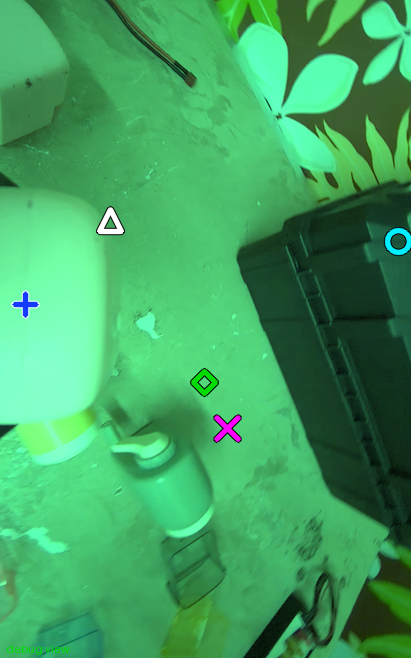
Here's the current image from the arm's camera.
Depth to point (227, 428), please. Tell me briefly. Looks like 14.9in.
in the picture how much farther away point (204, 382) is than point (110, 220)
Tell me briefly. Something like 2.4in.
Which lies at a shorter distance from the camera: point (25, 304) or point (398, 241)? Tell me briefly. It looks like point (25, 304) is nearer.
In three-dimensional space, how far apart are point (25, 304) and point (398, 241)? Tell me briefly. ~10.7in
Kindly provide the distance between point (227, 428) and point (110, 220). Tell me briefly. Best guess: 10.8in.
